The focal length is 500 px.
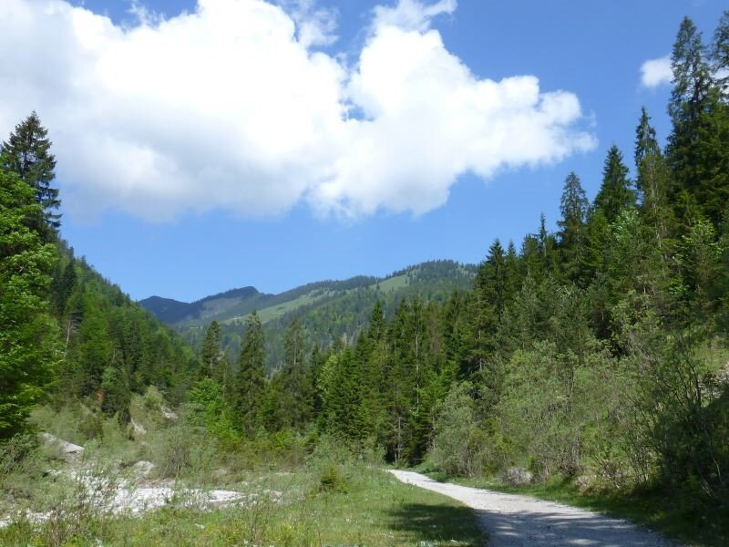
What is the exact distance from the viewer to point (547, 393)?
27.3 m

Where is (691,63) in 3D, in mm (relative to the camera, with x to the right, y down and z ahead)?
(33719, -21680, 51812)

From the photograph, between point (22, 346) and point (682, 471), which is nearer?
point (682, 471)

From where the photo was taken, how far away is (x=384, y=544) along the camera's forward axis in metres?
10.8

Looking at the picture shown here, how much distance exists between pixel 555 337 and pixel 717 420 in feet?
108

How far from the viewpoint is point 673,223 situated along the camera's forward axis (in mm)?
49062

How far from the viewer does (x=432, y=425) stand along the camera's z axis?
70.6m

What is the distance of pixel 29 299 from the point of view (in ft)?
74.6

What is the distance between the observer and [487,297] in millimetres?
74312

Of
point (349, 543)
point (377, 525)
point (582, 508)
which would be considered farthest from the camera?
point (582, 508)

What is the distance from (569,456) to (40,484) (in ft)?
75.6

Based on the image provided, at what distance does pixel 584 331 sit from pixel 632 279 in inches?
241

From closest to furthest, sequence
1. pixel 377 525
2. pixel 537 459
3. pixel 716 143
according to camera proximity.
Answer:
pixel 377 525
pixel 537 459
pixel 716 143

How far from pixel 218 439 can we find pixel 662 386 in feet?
135

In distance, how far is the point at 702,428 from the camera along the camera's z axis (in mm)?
13531

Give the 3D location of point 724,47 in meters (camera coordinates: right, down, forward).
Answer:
(32.96, -20.62, 45.91)

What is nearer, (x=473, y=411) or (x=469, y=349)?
(x=473, y=411)

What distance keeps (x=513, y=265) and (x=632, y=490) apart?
63545 millimetres

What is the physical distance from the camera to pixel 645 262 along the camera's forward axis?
41.3 meters

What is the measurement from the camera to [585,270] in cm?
6306

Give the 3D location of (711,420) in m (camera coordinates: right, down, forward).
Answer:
(9.36, 3.97, 13.55)

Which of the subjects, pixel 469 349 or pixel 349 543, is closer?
pixel 349 543

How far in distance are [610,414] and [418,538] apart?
11907 millimetres
